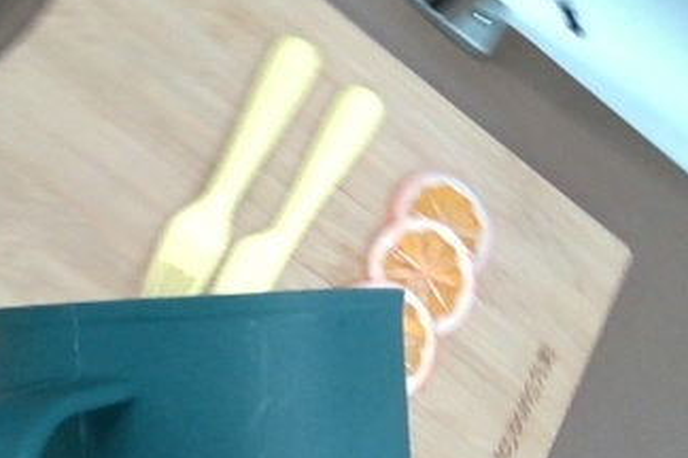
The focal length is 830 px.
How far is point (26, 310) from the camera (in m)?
0.12
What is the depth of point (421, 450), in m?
0.39
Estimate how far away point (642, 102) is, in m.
0.53
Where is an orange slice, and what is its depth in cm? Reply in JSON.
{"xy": [417, 255], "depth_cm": 40.1}
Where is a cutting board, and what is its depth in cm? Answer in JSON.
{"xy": [35, 194], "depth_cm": 35.1}
